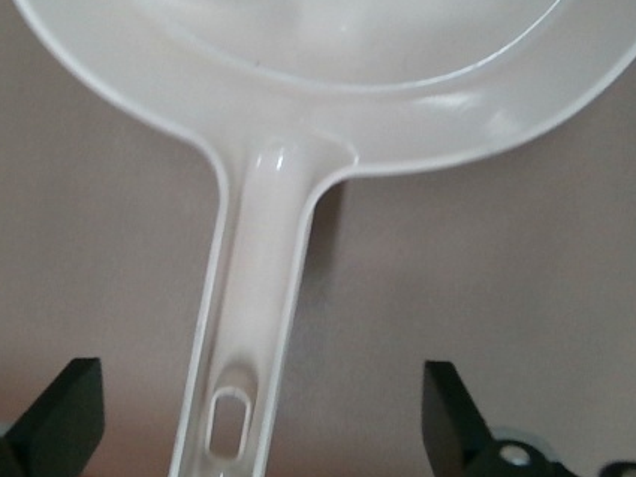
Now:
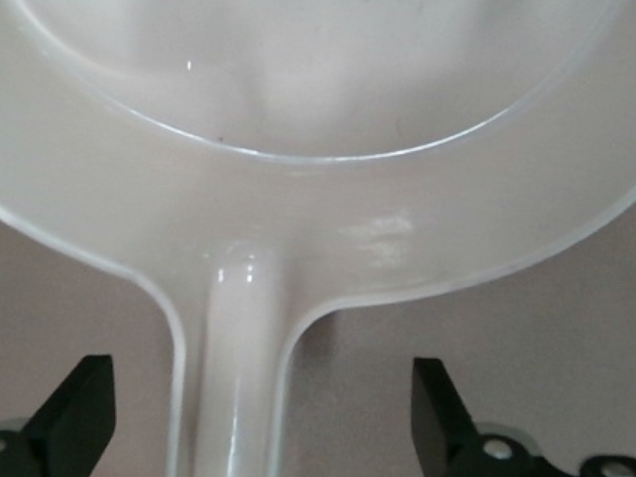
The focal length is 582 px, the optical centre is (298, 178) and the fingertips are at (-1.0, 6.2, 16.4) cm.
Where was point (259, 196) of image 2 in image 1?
[290, 109]
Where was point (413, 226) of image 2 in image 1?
[413, 135]
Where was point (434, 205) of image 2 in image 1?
[429, 120]
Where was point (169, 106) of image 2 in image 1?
[219, 34]
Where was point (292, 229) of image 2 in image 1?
[314, 128]
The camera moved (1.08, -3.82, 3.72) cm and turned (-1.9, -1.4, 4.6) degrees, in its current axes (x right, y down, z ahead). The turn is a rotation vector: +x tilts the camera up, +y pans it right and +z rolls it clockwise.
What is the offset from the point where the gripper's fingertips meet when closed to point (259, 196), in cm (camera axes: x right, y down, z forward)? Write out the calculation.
In image 1: (290, 109)
Lens distortion: small
Without the rotation = (290, 109) rotated by (1.9, 1.4, -4.6) degrees = (298, 90)
Parallax in y = 90 - 196 = -106 px
Pixels from centre = 90 - 178 = -88 px
Depth = (focal length * move down - pixels from centre * move ahead) / parallax = (582 * (-3.82) - (-88) * 3.72) / (-106) = (-2223.24 - (-327.36)) / (-106) = -1895.88 / (-106) = 17.9 cm
Right of the camera = (x - centre x) * depth / focal length = (259 - 298) * 17.9 / 582 = -1.2 cm
Down from the camera = (y - centre y) * depth / focal length = (196 - 178) * 17.9 / 582 = 0.6 cm
Offset = (right, down, depth) - fingertips = (-1.2, 0.6, 17.9) - (-1.0, 6.2, 16.4) = (-0.2, -5.6, 1.5) cm
Between the fingers? no
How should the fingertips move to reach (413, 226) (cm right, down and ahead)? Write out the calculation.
In image 1: (413, 135)
Lens distortion: small
Without the rotation = (413, 135) rotated by (1.9, 1.4, -4.6) degrees = (424, 106)
Parallax in y = 106 - 226 = -120 px
Pixels from centre = 106 - 178 = -72 px
Depth = (focal length * move down - pixels from centre * move ahead) / parallax = (582 * (-3.82) - (-72) * 3.72) / (-120) = (-2223.24 - (-267.84)) / (-120) = -1955.4 / (-120) = 16.3 cm
Right of the camera = (x - centre x) * depth / focal length = (413 - 298) * 16.3 / 582 = 3.2 cm
Down from the camera = (y - centre y) * depth / focal length = (226 - 178) * 16.3 / 582 = 1.3 cm
Offset = (right, down, depth) - fingertips = (3.2, 1.3, 16.3) - (-1.0, 6.2, 16.4) = (4.2, -4.9, -0.1) cm
Between the fingers? no
